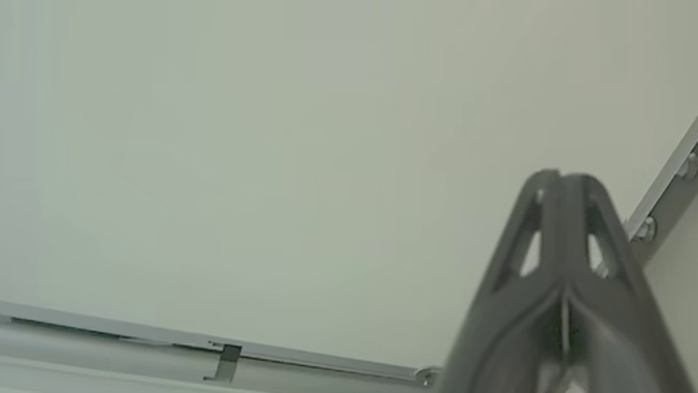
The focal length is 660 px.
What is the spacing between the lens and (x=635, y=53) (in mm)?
633

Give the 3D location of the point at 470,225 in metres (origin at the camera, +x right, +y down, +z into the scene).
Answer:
(0.144, 0.036, 0.793)

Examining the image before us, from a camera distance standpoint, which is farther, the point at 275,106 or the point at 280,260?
the point at 280,260

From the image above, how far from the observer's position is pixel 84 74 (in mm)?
696

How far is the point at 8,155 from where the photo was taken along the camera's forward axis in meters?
0.755

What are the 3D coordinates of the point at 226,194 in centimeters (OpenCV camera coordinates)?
(-12.6, -0.4, 78.2)

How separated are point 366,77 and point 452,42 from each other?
0.310 ft

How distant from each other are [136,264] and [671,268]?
0.641 metres

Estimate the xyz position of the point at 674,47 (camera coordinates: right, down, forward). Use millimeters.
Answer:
(334, -154, 623)

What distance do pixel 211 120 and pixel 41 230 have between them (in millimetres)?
235

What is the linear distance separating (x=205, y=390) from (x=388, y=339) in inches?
9.00

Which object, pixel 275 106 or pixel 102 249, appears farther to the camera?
pixel 102 249

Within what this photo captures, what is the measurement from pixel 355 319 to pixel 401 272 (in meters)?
0.101

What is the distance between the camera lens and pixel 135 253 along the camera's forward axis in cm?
83.8

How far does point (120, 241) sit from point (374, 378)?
0.370 metres

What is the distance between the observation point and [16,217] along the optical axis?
806mm

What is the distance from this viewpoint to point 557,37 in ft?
2.071

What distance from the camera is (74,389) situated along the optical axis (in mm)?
800

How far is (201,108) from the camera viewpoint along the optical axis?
28.14 inches

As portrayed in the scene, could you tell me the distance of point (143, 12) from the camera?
2.145ft
